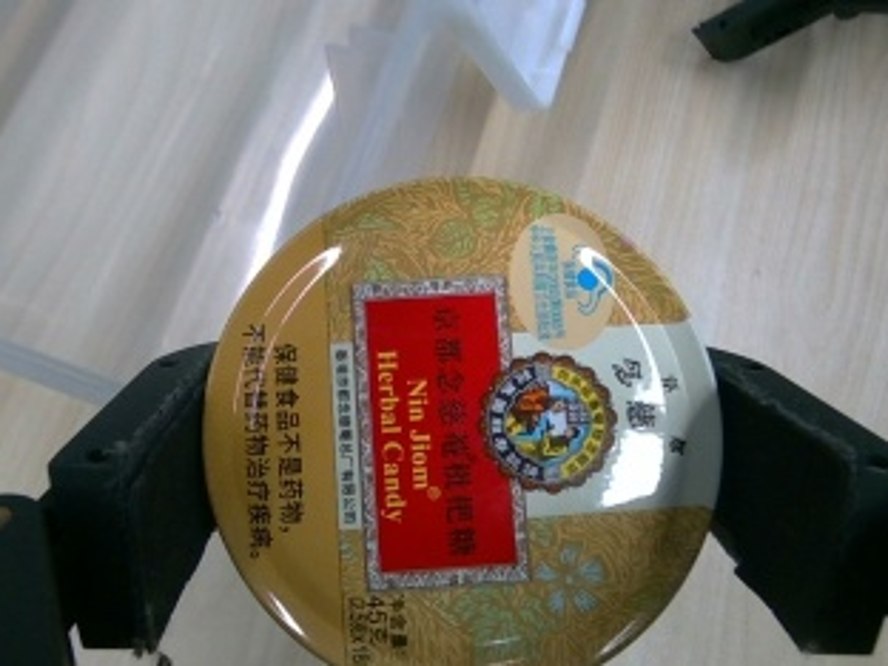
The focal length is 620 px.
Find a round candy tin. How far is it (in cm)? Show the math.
Pixel: (459, 419)
Endpoints: (206, 429), (718, 429)
Apparent size = 718 - 206 = 512 px
Actual size ≈ 6.5 cm
Distance from the camera = focal length · actual size / apparent size = 620 · 6.5 / 512 = 7.9 cm
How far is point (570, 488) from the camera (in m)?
0.077
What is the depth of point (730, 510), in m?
0.083
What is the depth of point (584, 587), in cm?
7.6
